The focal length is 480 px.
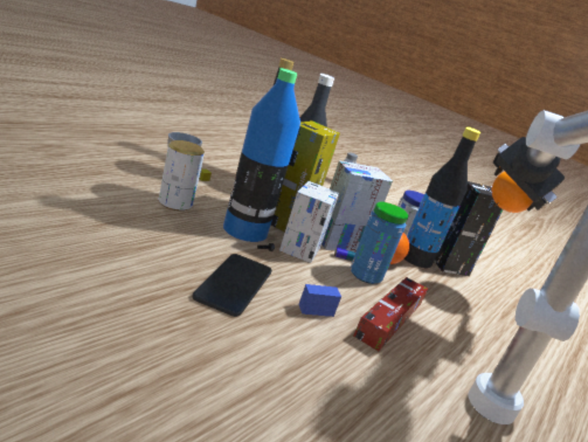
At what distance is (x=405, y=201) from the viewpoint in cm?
112.1

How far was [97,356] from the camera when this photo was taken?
21.95 inches

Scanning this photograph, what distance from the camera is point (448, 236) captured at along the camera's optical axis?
3.381 feet

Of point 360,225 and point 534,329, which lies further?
point 360,225

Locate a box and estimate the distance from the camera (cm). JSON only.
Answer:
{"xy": [469, 230], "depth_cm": 99.2}

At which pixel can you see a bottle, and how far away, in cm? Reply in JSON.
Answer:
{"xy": [263, 161], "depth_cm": 84.2}

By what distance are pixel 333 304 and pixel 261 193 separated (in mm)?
247

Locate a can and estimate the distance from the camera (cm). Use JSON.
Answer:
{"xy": [180, 174], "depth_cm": 90.2}

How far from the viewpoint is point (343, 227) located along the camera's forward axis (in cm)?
95.1

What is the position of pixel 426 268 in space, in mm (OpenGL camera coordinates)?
(285, -102, -1023)

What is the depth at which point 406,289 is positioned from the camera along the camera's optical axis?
0.829 meters

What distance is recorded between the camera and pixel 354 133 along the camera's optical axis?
2051 mm

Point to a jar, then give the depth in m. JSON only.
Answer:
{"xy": [379, 242], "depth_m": 0.850}

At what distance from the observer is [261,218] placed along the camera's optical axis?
89.1 centimetres

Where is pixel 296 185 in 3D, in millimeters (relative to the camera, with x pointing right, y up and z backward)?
(5, 70, -946)

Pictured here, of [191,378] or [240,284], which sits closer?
[191,378]

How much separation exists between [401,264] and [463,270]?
0.151m

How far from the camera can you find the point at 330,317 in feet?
2.477

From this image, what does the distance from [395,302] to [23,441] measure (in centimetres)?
53.3

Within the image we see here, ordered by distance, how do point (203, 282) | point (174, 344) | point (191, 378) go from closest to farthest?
point (191, 378), point (174, 344), point (203, 282)

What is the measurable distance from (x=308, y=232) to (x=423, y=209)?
10.70 inches
